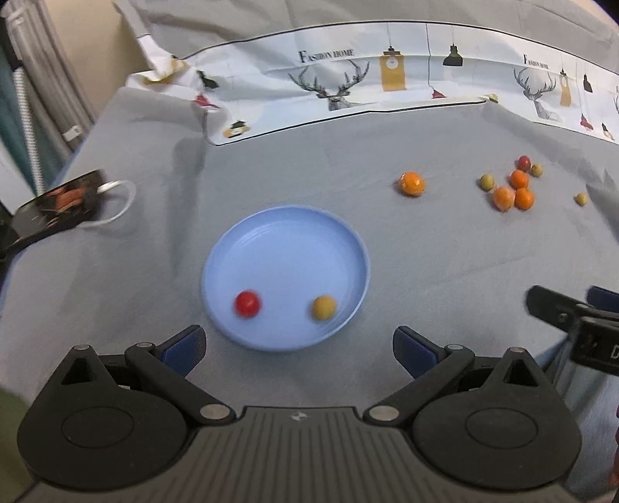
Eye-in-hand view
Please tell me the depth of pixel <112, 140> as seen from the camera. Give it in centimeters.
32.6 centimeters.
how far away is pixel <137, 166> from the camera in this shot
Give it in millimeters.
334 millimeters.
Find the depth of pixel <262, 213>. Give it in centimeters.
39.3 centimeters.
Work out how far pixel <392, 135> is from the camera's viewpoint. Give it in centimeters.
50.7 centimeters.
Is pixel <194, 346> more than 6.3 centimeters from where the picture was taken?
Yes.
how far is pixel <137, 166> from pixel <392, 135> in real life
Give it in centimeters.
45.2 centimeters.
